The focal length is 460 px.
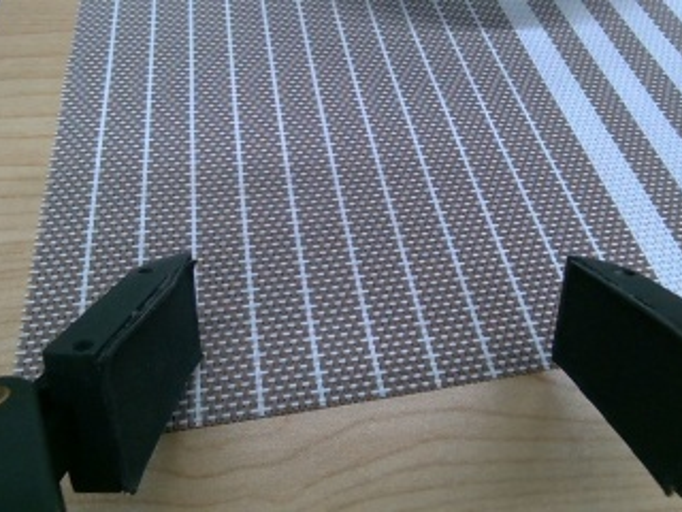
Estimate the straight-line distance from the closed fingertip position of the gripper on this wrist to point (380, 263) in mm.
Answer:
6

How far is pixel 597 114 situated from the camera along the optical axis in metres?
0.15

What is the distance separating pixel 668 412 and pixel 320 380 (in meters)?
0.06

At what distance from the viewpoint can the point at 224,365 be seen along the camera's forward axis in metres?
0.10

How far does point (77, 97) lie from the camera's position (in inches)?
5.37

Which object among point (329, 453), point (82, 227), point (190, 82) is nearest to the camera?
point (329, 453)

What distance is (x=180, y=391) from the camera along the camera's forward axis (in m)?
0.08

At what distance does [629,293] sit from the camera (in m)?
0.07

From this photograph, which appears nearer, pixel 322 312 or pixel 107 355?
pixel 107 355

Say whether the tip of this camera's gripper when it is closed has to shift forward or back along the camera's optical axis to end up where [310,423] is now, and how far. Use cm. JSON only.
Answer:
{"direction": "back", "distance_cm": 1.9}

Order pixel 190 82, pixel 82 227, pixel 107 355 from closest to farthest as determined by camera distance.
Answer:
pixel 107 355 < pixel 82 227 < pixel 190 82

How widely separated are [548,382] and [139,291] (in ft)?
0.28

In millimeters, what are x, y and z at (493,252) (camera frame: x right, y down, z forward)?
(39, -1, 119)

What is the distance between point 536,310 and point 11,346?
119mm

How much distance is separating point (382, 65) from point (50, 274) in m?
0.12

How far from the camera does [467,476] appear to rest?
9.2 cm

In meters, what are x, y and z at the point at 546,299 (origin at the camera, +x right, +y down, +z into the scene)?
(0.050, 0.011, 0.113)

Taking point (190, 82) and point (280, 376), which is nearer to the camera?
point (280, 376)

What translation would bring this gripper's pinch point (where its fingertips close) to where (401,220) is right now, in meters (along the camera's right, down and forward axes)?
(0.007, -0.017, 0.008)

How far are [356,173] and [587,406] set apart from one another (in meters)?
0.08

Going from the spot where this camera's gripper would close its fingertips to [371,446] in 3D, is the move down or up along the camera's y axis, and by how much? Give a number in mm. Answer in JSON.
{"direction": "down", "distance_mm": 31}

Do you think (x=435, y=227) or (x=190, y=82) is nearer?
(x=435, y=227)

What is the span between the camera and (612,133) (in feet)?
0.47

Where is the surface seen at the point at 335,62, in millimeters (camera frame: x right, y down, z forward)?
(-2, -63, 151)

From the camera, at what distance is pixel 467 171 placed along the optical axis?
0.13 meters

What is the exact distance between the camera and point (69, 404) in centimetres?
6.1

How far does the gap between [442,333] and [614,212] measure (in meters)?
0.06
